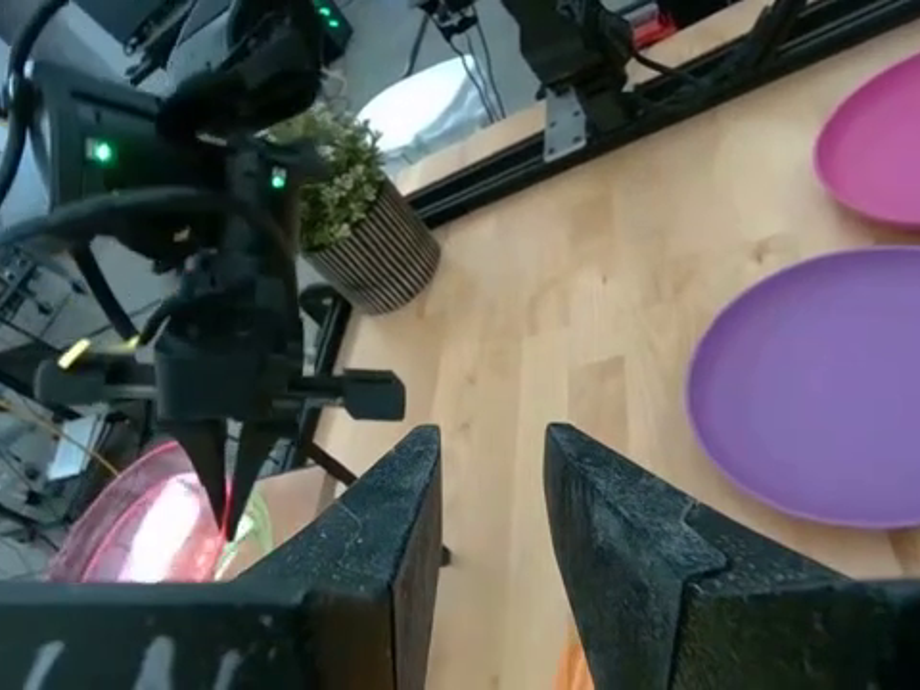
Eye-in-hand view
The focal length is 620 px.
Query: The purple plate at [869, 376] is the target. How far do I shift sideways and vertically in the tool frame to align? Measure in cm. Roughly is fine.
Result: right 26 cm / down 9 cm
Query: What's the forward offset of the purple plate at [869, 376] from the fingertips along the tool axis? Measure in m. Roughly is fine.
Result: 0.26 m
